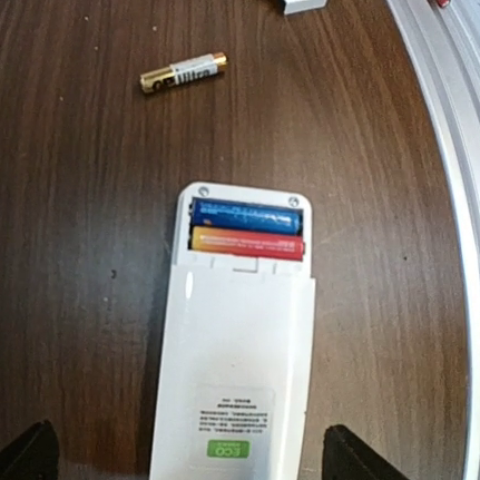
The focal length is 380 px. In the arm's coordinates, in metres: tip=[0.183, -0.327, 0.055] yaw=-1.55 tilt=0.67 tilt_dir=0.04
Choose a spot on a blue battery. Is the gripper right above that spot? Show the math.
Blue battery: at (218, 214)
Going straight down, the gripper lands at: (191, 426)
Error right in the picture ≈ 0.010 m
Error up in the picture ≈ 0.078 m
Picture right, in the arm's axes = (cos(yaw), sin(yaw)) = (cos(-1.55), sin(-1.55)) = (0.021, -1.000)
Picture up, in the arm's axes = (-sin(yaw), cos(yaw)) = (1.000, 0.021)
Move = error right × picture right + error up × picture up = 0.010 × (0.021, -1.000) + 0.078 × (1.000, 0.021) = (0.078, -0.008) m
New position = tip + move = (0.183, -0.327) + (0.078, -0.008) = (0.261, -0.335) m
Distance to move = √(0.078² + (-0.008)²) = 0.078 m
Lined up (within 0.02 m)? 0.078 ≥ 0.02, so no
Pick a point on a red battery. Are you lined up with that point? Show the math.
Red battery: at (206, 240)
Going straight down, the gripper lands at: (191, 426)
Error right in the picture ≈ 0.005 m
Error up in the picture ≈ 0.068 m
Picture right, in the arm's axes = (cos(yaw), sin(yaw)) = (cos(-1.55), sin(-1.55)) = (0.021, -1.000)
Picture up, in the arm's axes = (-sin(yaw), cos(yaw)) = (1.000, 0.021)
Move = error right × picture right + error up × picture up = 0.005 × (0.021, -1.000) + 0.068 × (1.000, 0.021) = (0.068, -0.004) m
New position = tip + move = (0.183, -0.327) + (0.068, -0.004) = (0.251, -0.331) m
Distance to move = √(0.068² + (-0.004)²) = 0.068 m
Lined up (within 0.02 m)? 0.068 ≥ 0.02, so no
